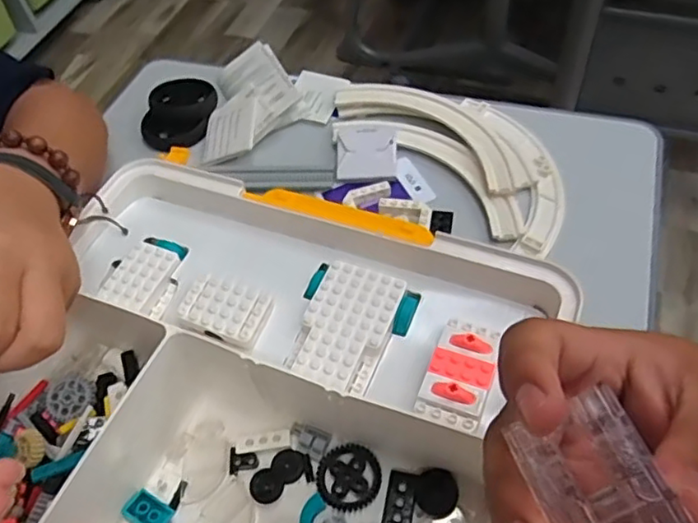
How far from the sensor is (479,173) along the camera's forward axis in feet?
1.567

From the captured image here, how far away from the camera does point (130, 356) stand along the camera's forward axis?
378 millimetres

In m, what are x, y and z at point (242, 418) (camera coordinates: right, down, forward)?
(-0.064, 0.094, 0.371)

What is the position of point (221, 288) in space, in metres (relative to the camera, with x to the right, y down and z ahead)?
(-0.074, 0.015, 0.354)

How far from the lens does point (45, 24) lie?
5.294 ft

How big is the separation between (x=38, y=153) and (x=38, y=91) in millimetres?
151

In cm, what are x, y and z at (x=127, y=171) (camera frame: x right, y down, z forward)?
(-14.7, -6.0, 40.9)

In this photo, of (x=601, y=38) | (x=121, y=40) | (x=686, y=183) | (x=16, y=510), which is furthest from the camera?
(x=121, y=40)

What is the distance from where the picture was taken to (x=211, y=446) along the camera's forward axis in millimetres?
362

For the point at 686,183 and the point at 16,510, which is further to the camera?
the point at 686,183

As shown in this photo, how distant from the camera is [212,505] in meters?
0.342

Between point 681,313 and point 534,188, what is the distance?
2.752 ft

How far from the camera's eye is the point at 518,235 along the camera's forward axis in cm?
44.6

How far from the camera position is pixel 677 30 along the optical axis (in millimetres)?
956

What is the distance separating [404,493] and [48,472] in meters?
0.190

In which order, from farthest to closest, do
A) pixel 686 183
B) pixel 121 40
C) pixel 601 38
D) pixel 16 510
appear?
pixel 121 40, pixel 686 183, pixel 601 38, pixel 16 510

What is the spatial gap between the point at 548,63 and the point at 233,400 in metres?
1.208

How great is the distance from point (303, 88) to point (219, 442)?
13.47 inches

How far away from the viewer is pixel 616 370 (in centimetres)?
21.4

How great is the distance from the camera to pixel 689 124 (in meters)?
1.099

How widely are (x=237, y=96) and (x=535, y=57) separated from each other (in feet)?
3.208

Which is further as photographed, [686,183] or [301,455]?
[686,183]
